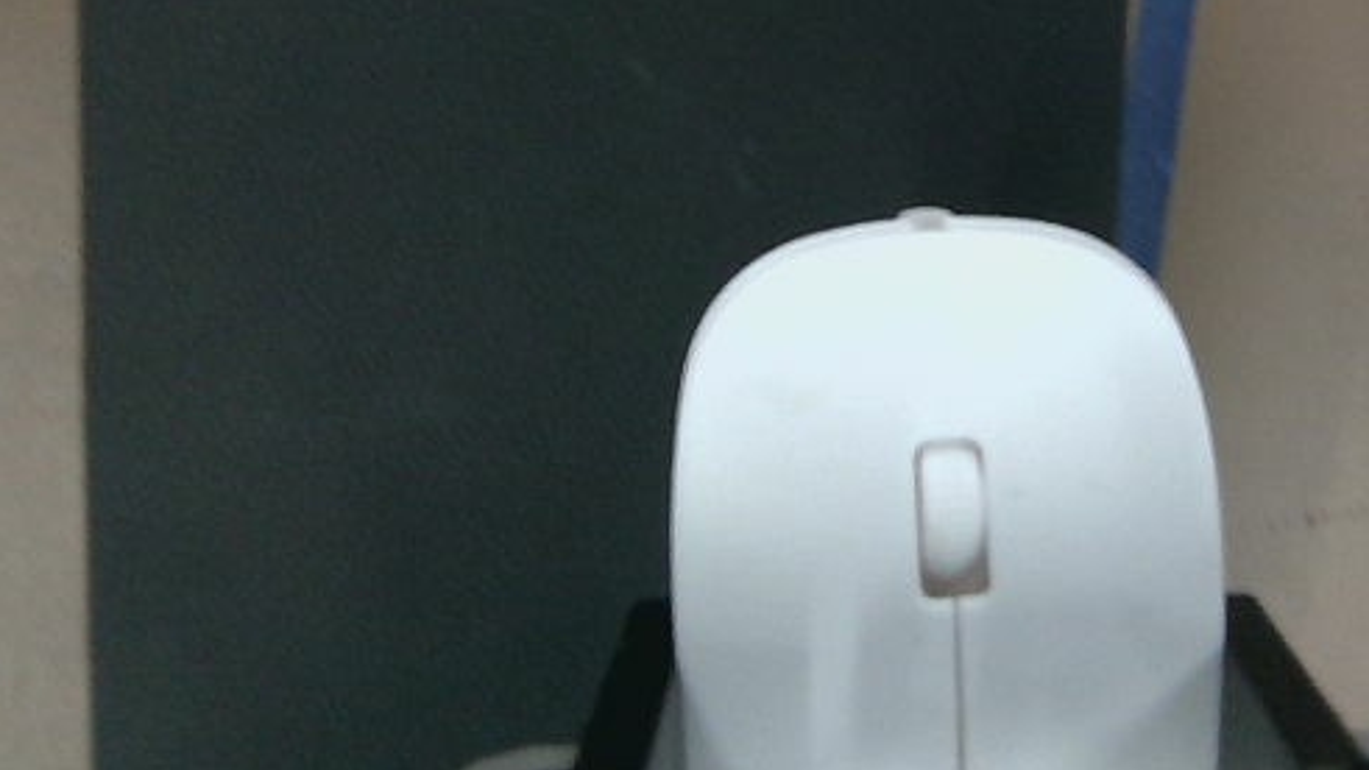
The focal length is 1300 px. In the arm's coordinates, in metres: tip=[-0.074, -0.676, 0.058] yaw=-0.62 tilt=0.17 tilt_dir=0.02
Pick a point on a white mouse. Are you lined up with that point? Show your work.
White mouse: pixel (949, 562)
Going straight down, the gripper lands at: (940, 662)
Offset right in the picture ≈ -0.005 m
Offset up in the picture ≈ 0.021 m
Picture right, in the arm's axes = (cos(yaw), sin(yaw)) = (cos(-0.62), sin(-0.62)) = (0.814, -0.581)
Picture up, in the arm's axes = (-sin(yaw), cos(yaw)) = (0.581, 0.814)
Move = offset right × picture right + offset up × picture up = -0.005 × (0.814, -0.581) + 0.021 × (0.581, 0.814) = (0.008, 0.020) m
New position = tip + move = (-0.074, -0.676) + (0.008, 0.020) = (-0.066, -0.656) m
Length of the move = √(0.008² + 0.020²) = 0.022 m
Lined up (within 0.02 m)? 0.022 ≥ 0.02, so no
